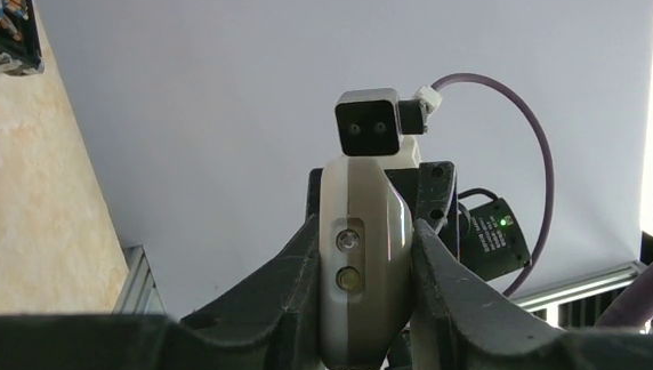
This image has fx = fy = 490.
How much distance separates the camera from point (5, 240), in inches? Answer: about 17.9 inches
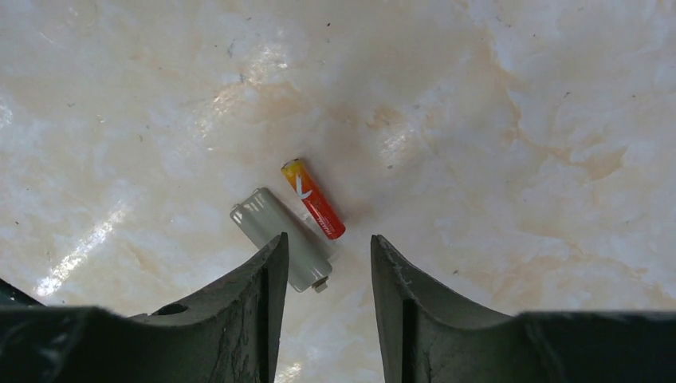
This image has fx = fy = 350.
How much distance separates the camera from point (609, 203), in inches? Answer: about 7.0 inches
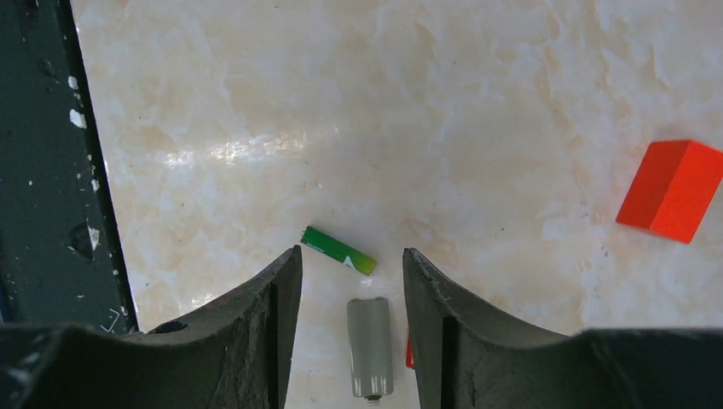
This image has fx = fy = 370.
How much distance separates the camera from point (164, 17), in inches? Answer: about 7.4 inches
